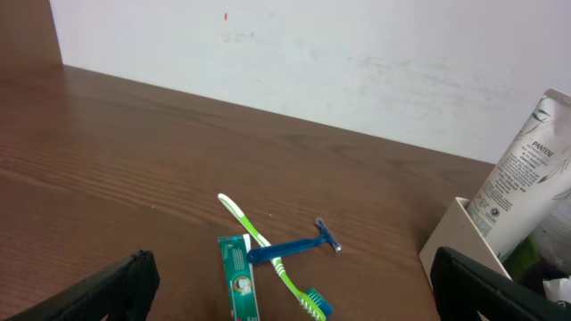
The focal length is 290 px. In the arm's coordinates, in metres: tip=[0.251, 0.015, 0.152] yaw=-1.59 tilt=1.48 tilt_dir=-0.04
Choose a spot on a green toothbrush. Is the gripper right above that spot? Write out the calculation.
Green toothbrush: at (310, 299)
Spot straight below the gripper: below the picture
Gap right in the picture ≈ 0.056 m
Gap up in the picture ≈ 0.096 m
Picture right, in the arm's axes = (cos(yaw), sin(yaw)) = (cos(-1.59), sin(-1.59)) = (-0.019, -1.000)
Picture up, in the arm's axes = (-sin(yaw), cos(yaw)) = (1.000, -0.019)
Move = gap right · picture right + gap up · picture up = 0.056 · (-0.019, -1.000) + 0.096 · (1.000, -0.019) = (0.095, -0.058) m
New position = tip + move = (0.251, 0.015) + (0.095, -0.058) = (0.346, -0.043) m
Distance to move = √(0.095² + (-0.058)²) = 0.111 m
Lined up (within 0.02 m)? 0.111 ≥ 0.02, so no
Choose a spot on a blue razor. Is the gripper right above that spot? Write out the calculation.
Blue razor: at (262, 254)
Spot straight below the gripper: below the picture
Gap right in the picture ≈ 0.008 m
Gap up in the picture ≈ 0.133 m
Picture right, in the arm's axes = (cos(yaw), sin(yaw)) = (cos(-1.59), sin(-1.59)) = (-0.019, -1.000)
Picture up, in the arm's axes = (-sin(yaw), cos(yaw)) = (1.000, -0.019)
Move = gap right · picture right + gap up · picture up = 0.008 · (-0.019, -1.000) + 0.133 · (1.000, -0.019) = (0.133, -0.011) m
New position = tip + move = (0.251, 0.015) + (0.133, -0.011) = (0.384, 0.004) m
Distance to move = √(0.133² + (-0.011)²) = 0.133 m
Lined up (within 0.02 m)? 0.133 ≥ 0.02, so no
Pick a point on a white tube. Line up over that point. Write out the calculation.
White tube: at (528, 182)
Spot straight below the gripper: below the picture
Gap right in the picture ≈ 0.207 m
Gap up in the picture ≈ 0.129 m
Picture right, in the arm's axes = (cos(yaw), sin(yaw)) = (cos(-1.59), sin(-1.59)) = (-0.019, -1.000)
Picture up, in the arm's axes = (-sin(yaw), cos(yaw)) = (1.000, -0.019)
Move = gap right · picture right + gap up · picture up = 0.207 · (-0.019, -1.000) + 0.129 · (1.000, -0.019) = (0.125, -0.209) m
New position = tip + move = (0.251, 0.015) + (0.125, -0.209) = (0.376, -0.194) m
Distance to move = √(0.125² + (-0.209)²) = 0.244 m
Lined up before moving (within 0.02 m)? 0.244 ≥ 0.02, so no
